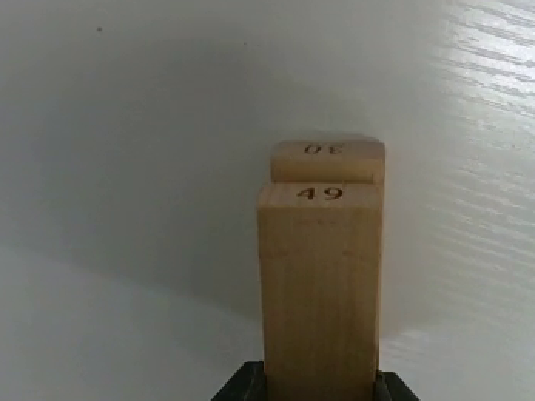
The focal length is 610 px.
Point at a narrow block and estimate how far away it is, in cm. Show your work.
Pixel: (298, 161)
Edge pixels: (272, 162), (384, 162)
Span in the image = 384 - 272 = 112 px
True span ≈ 2.4 cm
Distance = focal length · true span / span in the image = 610 · 2.4 / 112 = 13.1 cm
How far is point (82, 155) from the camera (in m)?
0.146
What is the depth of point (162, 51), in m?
0.134
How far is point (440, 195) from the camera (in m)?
0.144
